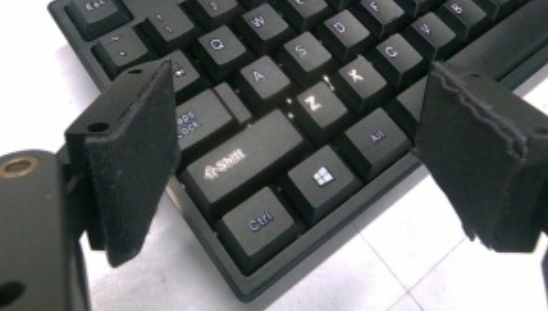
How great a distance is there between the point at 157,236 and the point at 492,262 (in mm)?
111

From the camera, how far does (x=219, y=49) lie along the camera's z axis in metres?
0.14

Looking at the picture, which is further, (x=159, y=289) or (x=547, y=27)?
(x=547, y=27)

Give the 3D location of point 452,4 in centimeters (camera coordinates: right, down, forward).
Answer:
(7.1, -6.0, 15.8)

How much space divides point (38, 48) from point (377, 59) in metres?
0.13

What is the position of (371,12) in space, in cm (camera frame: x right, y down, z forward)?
(3.7, -5.4, 15.2)

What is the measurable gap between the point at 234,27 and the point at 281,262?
8.6 cm

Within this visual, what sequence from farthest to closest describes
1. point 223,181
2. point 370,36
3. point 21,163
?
point 370,36 > point 223,181 > point 21,163

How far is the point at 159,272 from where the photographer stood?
12.9 centimetres

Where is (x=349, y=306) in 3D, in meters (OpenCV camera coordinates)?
(0.023, 0.046, 0.129)

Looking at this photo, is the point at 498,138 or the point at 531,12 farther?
the point at 531,12

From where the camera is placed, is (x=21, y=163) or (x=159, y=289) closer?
(x=21, y=163)

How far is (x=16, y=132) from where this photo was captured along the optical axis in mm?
142

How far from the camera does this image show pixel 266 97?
0.13 metres

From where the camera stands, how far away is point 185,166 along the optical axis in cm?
12.8

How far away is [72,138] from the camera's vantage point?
0.08 m

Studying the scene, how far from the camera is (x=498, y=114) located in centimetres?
8.0

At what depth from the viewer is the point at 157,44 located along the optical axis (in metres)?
0.14

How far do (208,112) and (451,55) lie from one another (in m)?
0.10

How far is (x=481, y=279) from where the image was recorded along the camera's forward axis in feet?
0.45

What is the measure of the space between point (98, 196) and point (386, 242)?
0.10m

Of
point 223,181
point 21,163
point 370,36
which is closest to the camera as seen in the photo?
point 21,163

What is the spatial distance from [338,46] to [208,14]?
0.05 meters
